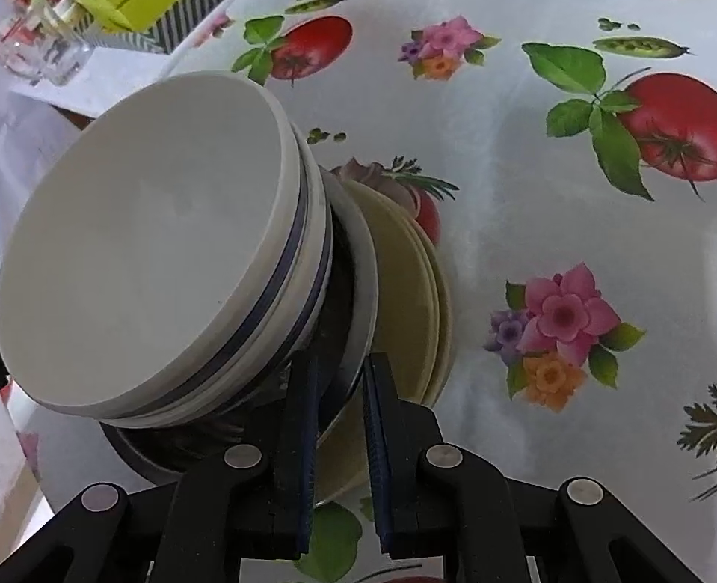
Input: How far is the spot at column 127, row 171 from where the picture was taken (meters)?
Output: 0.143 meters
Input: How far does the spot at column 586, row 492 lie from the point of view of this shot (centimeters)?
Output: 7.0 centimeters
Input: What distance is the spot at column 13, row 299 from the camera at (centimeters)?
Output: 11.9 centimeters
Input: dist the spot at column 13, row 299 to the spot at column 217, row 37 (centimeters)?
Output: 32.6 centimeters
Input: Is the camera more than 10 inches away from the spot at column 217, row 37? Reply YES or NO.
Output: YES
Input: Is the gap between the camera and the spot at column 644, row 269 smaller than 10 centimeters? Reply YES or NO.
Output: NO
